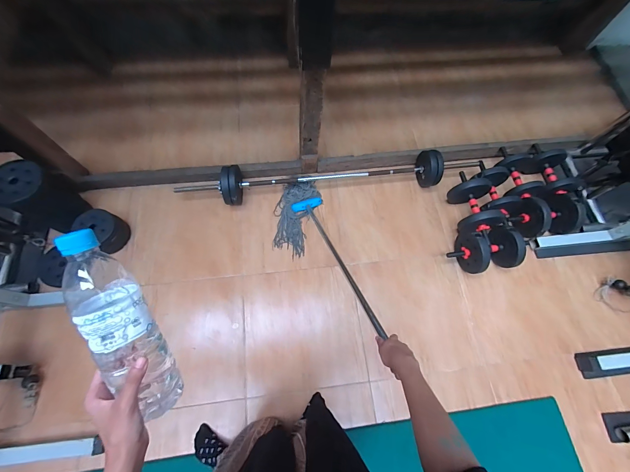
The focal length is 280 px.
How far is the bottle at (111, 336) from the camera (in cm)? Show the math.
Endpoints: (70, 232), (159, 417)
Actual size ≈ 23.4 cm
Size in the image = √((159 − 70)² + (417 − 232)²) = 205 px
Distance = focal length × actual size / size in the image = 280 × 23.4 / 205 = 32.0 cm
